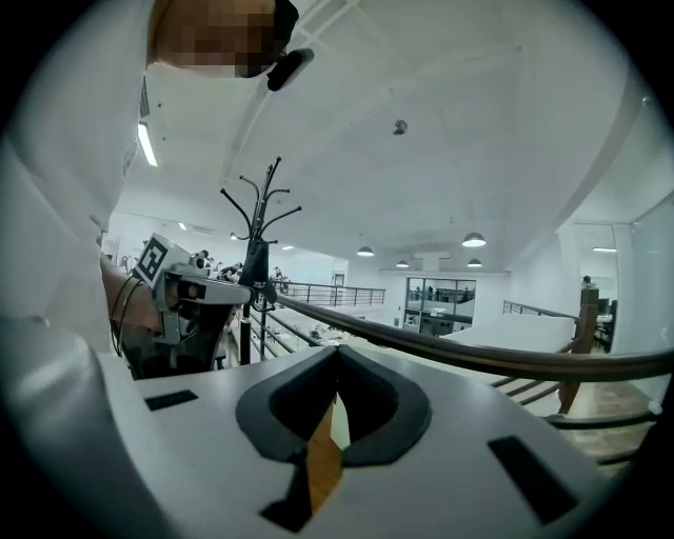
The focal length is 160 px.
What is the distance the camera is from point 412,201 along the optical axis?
3.833 metres

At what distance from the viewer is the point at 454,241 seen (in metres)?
5.367

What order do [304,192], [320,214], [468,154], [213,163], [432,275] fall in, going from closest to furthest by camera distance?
1. [468,154]
2. [213,163]
3. [304,192]
4. [320,214]
5. [432,275]

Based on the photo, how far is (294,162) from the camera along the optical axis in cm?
298.3

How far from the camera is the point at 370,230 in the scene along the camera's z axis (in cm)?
600.6

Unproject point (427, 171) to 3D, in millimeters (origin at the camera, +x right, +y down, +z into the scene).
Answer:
(1831, -1997, 2685)

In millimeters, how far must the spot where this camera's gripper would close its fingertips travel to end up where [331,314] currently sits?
748

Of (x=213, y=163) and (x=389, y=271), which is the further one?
(x=389, y=271)

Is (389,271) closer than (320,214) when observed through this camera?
No

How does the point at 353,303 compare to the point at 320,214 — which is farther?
the point at 353,303

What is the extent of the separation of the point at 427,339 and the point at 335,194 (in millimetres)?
4315

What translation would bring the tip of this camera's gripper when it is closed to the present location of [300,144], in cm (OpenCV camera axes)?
(-69.0, -238.4, 238.3)

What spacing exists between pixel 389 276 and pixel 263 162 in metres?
6.462

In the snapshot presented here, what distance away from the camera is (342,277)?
6.271 metres

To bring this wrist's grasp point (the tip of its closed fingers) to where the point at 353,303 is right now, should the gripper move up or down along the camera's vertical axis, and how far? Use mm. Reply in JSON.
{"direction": "down", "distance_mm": 1414}

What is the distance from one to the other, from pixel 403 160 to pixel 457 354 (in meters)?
3.342

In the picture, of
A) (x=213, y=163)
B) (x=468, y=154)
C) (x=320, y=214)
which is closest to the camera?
(x=468, y=154)

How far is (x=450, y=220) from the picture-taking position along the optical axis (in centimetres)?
420.2

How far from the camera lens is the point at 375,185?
11.587 ft

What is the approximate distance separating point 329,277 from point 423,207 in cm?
405.1

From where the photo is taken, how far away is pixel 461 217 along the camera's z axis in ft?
12.638

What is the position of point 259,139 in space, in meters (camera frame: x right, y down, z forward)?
(-1.461, -2.417, 2.291)

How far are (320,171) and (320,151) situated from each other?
59.9cm

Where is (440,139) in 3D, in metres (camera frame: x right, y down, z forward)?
(1.689, -2.116, 1.881)

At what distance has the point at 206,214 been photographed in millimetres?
3286

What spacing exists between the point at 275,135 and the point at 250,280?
303.7 cm

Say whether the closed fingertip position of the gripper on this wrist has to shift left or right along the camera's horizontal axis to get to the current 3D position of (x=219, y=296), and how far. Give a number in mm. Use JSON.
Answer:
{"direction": "left", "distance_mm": 149}
